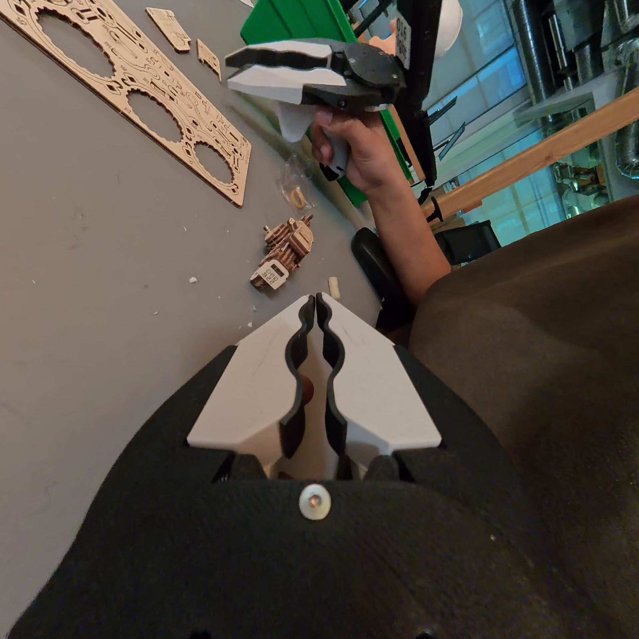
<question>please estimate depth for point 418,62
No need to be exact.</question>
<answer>approximately 24 cm</answer>
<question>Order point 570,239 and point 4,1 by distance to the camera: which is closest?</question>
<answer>point 4,1</answer>
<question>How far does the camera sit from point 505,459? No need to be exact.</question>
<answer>approximately 6 cm</answer>
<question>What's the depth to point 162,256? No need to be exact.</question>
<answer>approximately 14 cm</answer>
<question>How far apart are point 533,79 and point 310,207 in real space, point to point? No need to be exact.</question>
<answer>approximately 620 cm</answer>
